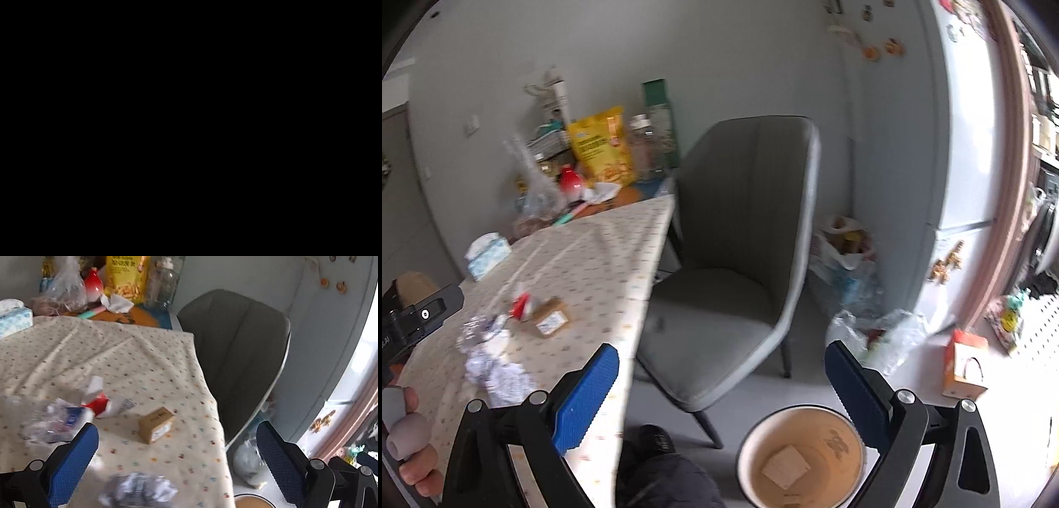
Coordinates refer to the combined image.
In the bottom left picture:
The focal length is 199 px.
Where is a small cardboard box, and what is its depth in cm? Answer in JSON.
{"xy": [156, 425], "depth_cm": 24.7}
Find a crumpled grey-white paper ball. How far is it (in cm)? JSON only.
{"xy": [141, 499], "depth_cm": 14.5}
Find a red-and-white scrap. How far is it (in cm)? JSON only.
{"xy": [102, 402], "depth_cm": 27.2}
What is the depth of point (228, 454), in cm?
114.6
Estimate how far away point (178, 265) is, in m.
0.842
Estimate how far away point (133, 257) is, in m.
0.698
